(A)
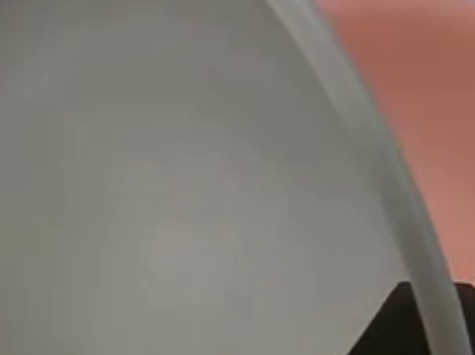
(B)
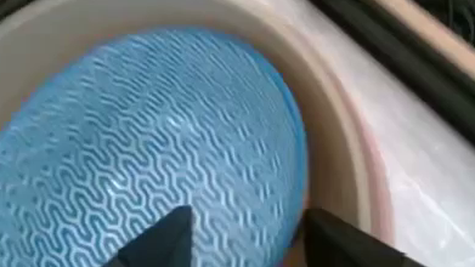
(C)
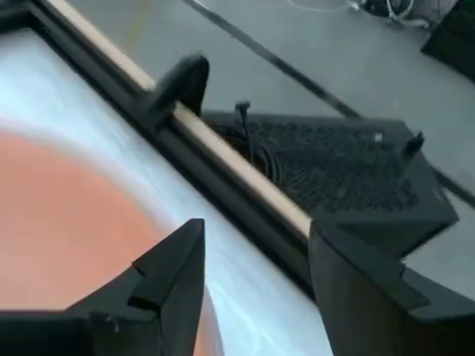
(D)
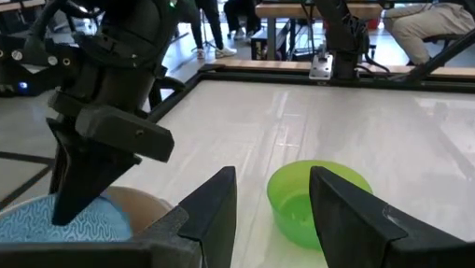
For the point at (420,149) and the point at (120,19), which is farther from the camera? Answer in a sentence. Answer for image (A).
The point at (420,149) is the more distant one.
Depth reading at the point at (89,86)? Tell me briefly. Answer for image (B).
16.0 centimeters from the camera.
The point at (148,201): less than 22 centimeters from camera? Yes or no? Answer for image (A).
Yes.
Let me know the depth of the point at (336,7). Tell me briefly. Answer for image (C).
Looks like 241.3 centimeters.
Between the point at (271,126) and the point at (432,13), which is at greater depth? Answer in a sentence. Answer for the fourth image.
The point at (432,13), it's more distant.
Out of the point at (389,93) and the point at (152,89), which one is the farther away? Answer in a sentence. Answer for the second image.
The point at (389,93) is the more distant one.
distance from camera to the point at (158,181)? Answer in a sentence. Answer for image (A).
It's roughly 14.2 centimeters from the lens.
